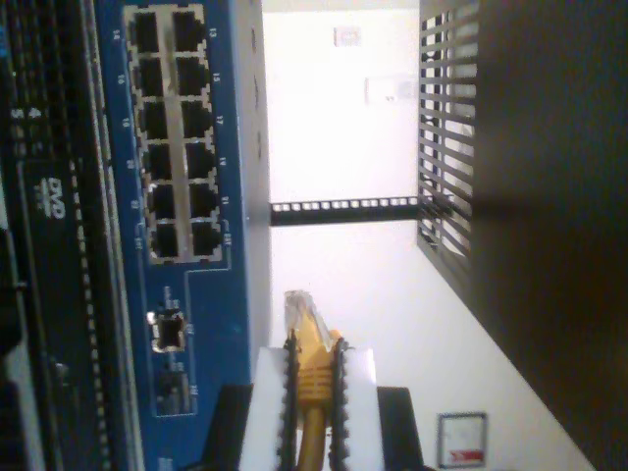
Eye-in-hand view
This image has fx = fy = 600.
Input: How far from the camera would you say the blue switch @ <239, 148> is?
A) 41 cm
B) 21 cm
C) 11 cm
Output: B
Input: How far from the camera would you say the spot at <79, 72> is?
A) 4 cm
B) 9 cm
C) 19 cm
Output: C
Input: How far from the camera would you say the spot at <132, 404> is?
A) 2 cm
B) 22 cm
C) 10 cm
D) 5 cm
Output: B
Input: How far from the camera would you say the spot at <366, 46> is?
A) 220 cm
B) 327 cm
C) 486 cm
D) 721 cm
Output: A
